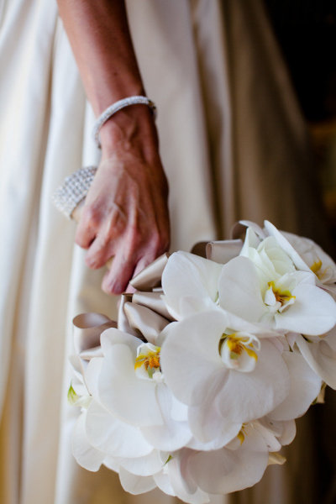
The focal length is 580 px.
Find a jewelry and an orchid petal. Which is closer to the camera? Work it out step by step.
Jewelry: pixel (118, 107), depth ~ 60.7 cm
Orchid petal: pixel (126, 383), depth ~ 44.9 cm
Compare the depths: 44.9 < 60.7
Closer to the camera: orchid petal
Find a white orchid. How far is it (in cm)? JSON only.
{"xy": [220, 377], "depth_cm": 42.8}
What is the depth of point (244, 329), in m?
0.429
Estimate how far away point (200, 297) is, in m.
0.450
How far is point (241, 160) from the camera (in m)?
0.802
